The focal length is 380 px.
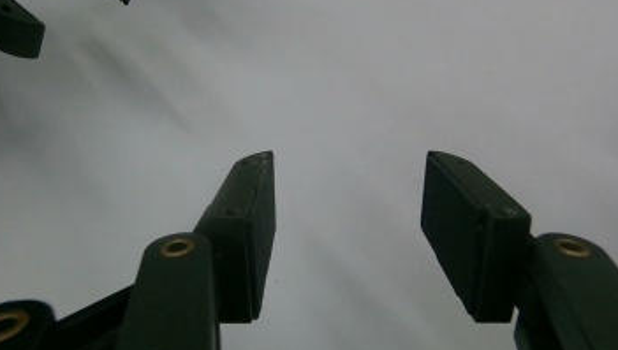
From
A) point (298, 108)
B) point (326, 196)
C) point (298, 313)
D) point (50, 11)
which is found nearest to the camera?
point (298, 313)

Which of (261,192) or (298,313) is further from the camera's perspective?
(298,313)

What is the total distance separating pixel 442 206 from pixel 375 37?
0.183 m

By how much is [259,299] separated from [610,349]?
0.194ft

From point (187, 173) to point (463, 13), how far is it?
0.674ft

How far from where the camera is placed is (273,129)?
211 millimetres

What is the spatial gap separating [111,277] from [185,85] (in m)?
0.120

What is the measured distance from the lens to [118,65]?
0.255 meters

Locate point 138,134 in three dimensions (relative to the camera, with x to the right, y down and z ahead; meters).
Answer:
(-0.097, -0.023, 0.219)

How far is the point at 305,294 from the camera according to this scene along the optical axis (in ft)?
0.525

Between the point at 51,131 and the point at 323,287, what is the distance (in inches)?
7.31

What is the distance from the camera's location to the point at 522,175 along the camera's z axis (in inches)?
7.05

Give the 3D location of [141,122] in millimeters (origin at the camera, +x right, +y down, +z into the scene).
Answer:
(-97, -31, 224)

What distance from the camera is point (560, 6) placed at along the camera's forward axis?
0.244 meters

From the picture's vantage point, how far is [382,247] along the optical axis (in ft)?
0.549

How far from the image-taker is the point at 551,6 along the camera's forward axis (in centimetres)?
24.5

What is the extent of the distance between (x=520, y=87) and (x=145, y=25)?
0.255m

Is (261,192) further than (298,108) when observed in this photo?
No

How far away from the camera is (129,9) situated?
0.292 meters

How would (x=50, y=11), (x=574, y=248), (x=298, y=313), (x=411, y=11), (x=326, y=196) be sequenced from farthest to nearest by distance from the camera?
1. (x=50, y=11)
2. (x=411, y=11)
3. (x=326, y=196)
4. (x=298, y=313)
5. (x=574, y=248)

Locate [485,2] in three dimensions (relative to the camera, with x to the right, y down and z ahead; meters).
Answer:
(0.121, -0.119, 0.254)

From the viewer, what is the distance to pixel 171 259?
6.7 cm

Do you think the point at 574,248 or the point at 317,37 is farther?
the point at 317,37
